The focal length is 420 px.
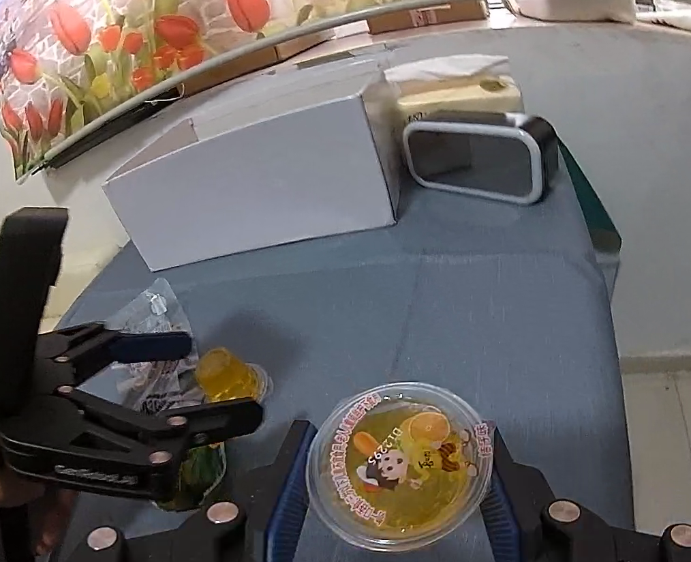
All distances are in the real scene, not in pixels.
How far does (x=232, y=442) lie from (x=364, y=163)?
0.229 meters

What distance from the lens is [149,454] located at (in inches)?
5.63

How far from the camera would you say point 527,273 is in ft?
0.874

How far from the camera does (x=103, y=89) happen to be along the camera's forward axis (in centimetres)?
64.1

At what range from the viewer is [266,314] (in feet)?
1.034

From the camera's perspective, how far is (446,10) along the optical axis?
2.052 ft

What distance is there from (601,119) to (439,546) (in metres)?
0.599

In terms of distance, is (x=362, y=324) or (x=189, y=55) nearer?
(x=362, y=324)

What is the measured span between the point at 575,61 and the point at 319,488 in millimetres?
608

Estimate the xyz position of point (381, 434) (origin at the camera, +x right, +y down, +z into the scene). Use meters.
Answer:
(0.009, 0.039, 0.100)

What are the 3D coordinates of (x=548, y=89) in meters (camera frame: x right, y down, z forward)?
(0.278, -0.282, 0.502)

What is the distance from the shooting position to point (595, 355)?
200mm

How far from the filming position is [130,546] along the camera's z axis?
0.064m

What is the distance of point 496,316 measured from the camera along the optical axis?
24.5 cm

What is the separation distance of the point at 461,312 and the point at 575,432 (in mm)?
107

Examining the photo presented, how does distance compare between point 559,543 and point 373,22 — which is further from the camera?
point 373,22

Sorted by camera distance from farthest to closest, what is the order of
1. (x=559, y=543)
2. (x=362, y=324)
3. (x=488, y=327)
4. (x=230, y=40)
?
(x=230, y=40) > (x=362, y=324) > (x=488, y=327) > (x=559, y=543)
